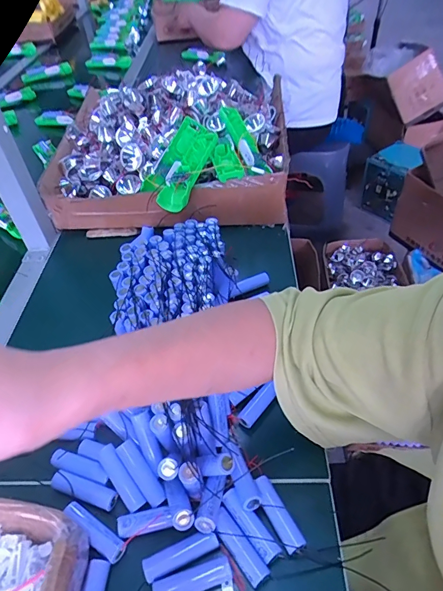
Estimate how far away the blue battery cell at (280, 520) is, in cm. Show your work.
Edges: (257, 478), (298, 549)
Physical size: about 7.5 cm
Size in the image = sqrt((298 - 257)^2 + (549 - 478)^2) = 82 px
Focal length: about 400 px
Depth = focal length * physical size / size in the image = 400 * 7.5 / 82 = 36.6 cm
